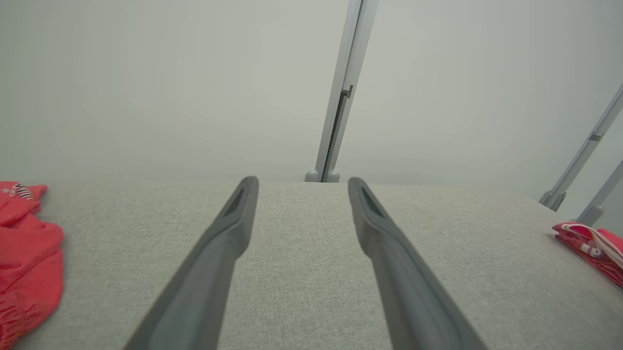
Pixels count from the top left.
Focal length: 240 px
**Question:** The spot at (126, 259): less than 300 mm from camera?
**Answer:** yes

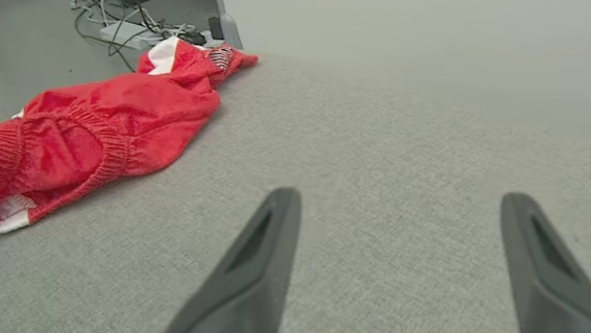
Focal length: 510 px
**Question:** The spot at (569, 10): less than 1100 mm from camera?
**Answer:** yes

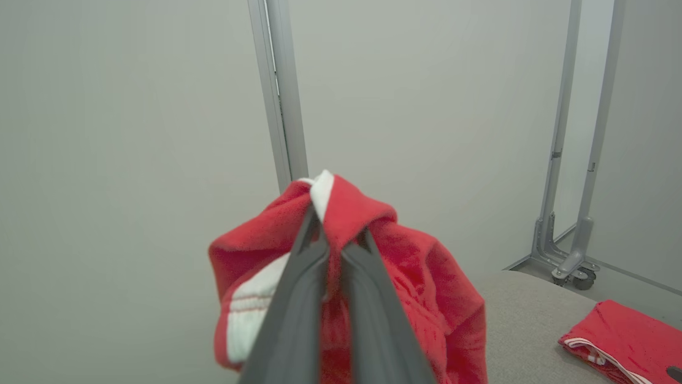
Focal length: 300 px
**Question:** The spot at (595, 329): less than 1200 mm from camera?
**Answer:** yes

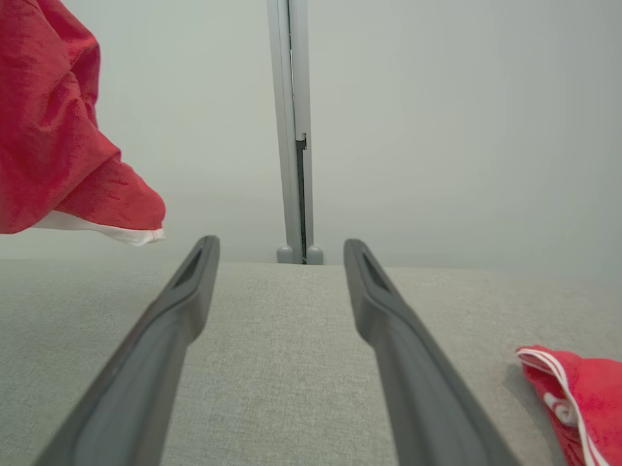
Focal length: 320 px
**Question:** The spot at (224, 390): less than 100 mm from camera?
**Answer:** no

